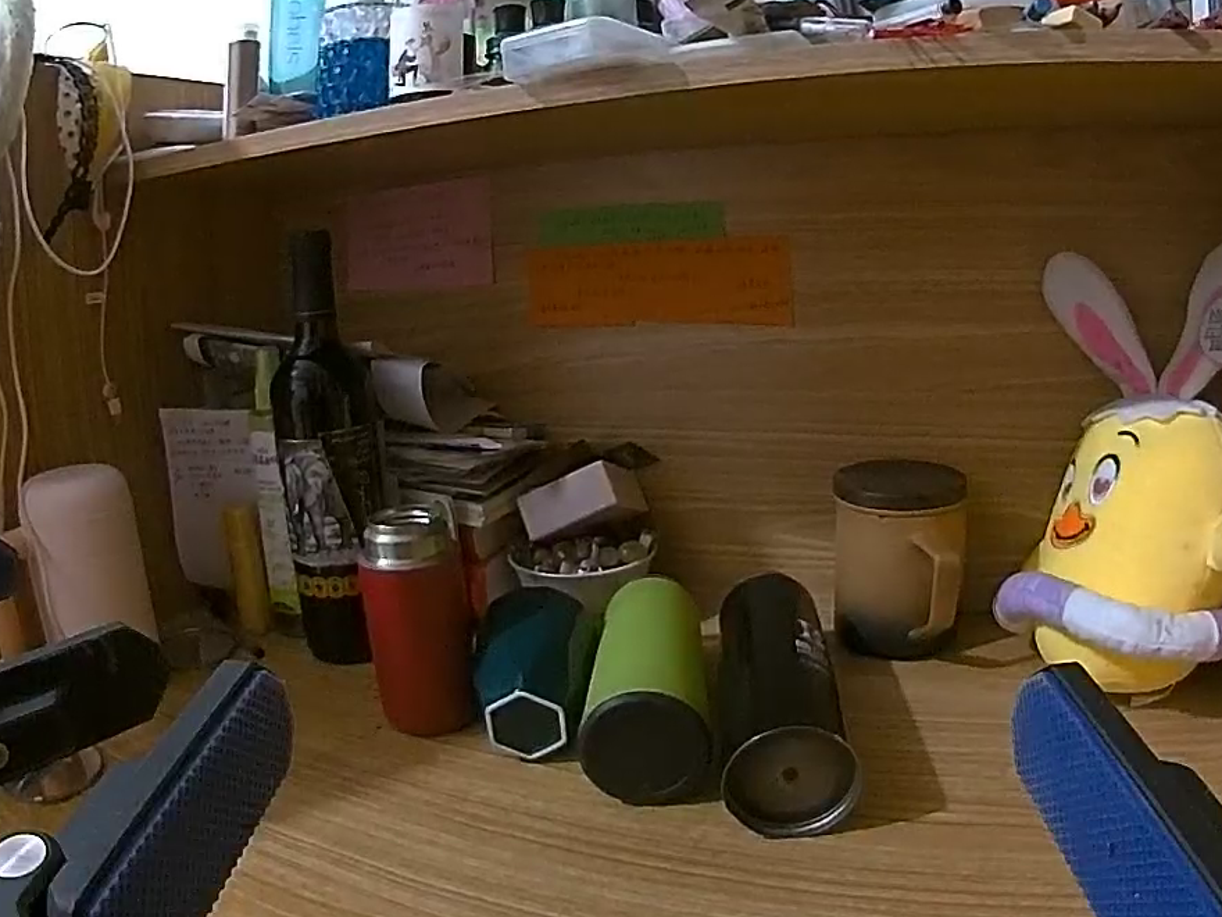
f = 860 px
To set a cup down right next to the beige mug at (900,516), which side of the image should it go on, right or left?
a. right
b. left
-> a
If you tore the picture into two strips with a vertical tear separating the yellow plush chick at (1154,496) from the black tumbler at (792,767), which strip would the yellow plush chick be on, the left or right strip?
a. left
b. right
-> b
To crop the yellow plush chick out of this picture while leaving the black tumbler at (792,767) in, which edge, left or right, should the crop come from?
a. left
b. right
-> b
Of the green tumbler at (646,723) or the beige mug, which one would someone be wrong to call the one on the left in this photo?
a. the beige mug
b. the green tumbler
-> a
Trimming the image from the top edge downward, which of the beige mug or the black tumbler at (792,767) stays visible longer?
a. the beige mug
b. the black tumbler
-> b
